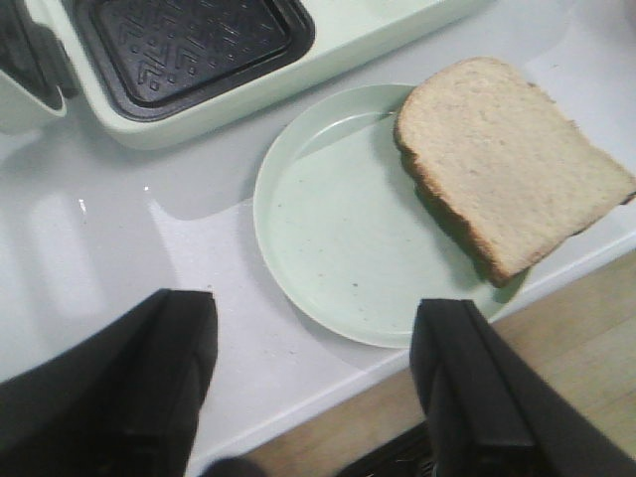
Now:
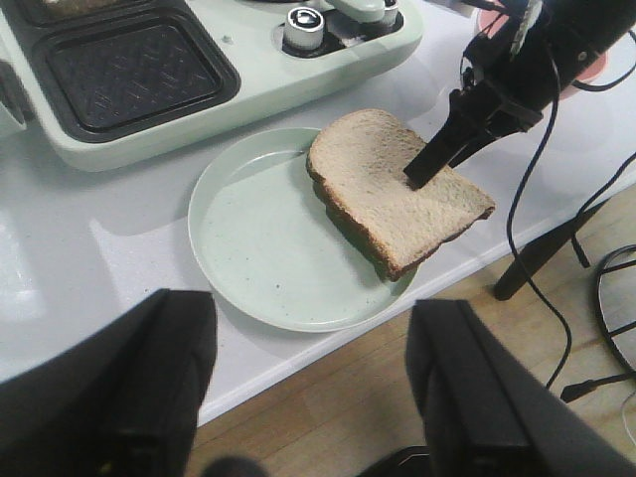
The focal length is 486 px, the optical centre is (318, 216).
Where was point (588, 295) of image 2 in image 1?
out of view
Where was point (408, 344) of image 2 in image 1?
on the gripper
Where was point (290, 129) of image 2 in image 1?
[374, 87]
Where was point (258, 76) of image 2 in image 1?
[337, 19]
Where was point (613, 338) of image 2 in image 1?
out of view
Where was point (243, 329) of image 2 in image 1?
[317, 335]
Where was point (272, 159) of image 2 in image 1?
[352, 124]
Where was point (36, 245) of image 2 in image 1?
[95, 231]
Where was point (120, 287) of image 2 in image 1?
[183, 282]
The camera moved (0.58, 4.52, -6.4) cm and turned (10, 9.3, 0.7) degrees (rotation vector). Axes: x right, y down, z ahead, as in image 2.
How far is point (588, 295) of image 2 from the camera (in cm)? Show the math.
Match in image 1: out of view, so can't triangulate
Depth ≈ 137.9 cm
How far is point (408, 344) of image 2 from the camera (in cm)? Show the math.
Match in image 1: it moves with the camera, so can't triangulate
Depth ≈ 11.2 cm
